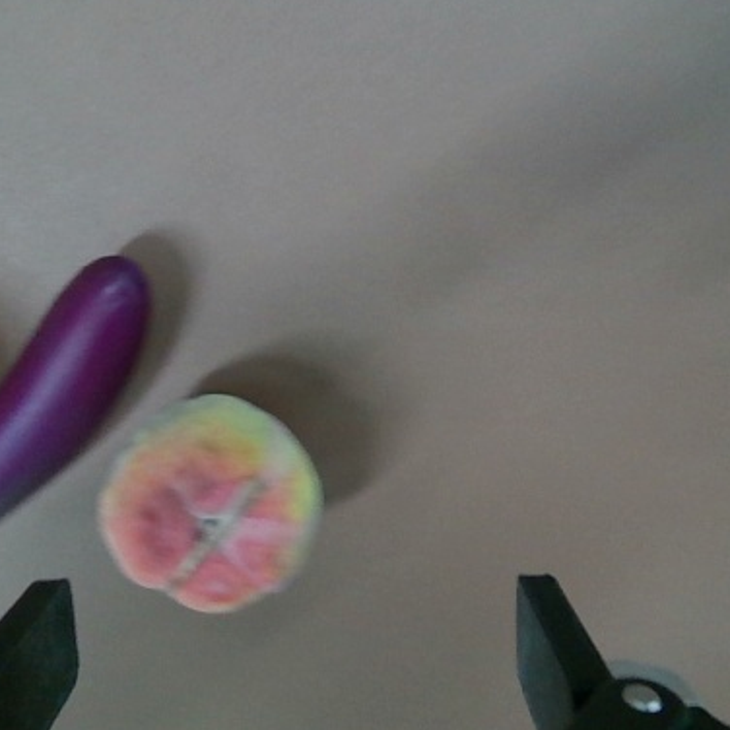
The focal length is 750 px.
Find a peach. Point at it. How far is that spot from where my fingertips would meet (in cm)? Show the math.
Where the fingertips would meet: pixel (296, 591), depth ≈ 16.4 cm
Peach: pixel (208, 503), depth ≈ 24.8 cm
Forward = object depth − fingertip depth = 24.8 − 16.4 = 8.4 cm
Right of the fingertips ≈ -3.5 cm
Down from the fingertips ≈ 0.2 cm
Total distance = √(forward² + right² + down²) = √(8.4² + (-3.5)² + 0.2²) = 9.1 cm
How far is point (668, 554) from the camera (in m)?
0.33
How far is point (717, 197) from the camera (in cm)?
27.8
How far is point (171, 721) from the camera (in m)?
0.36
